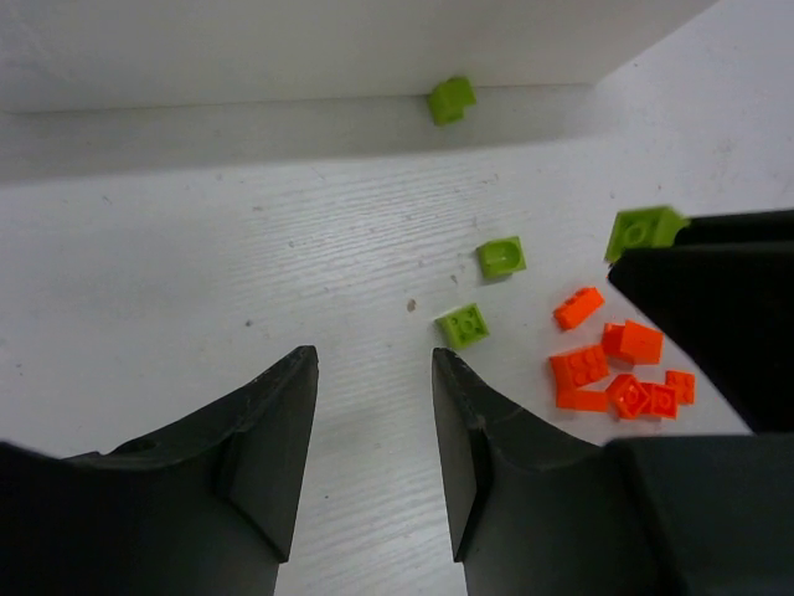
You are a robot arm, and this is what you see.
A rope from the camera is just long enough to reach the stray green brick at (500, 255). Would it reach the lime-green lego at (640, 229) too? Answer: yes
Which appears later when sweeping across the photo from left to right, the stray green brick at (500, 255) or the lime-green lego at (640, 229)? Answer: the lime-green lego
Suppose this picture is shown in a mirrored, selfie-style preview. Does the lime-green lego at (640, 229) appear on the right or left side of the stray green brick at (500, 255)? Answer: left
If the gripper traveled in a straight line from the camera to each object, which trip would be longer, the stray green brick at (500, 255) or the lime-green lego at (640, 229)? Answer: the stray green brick
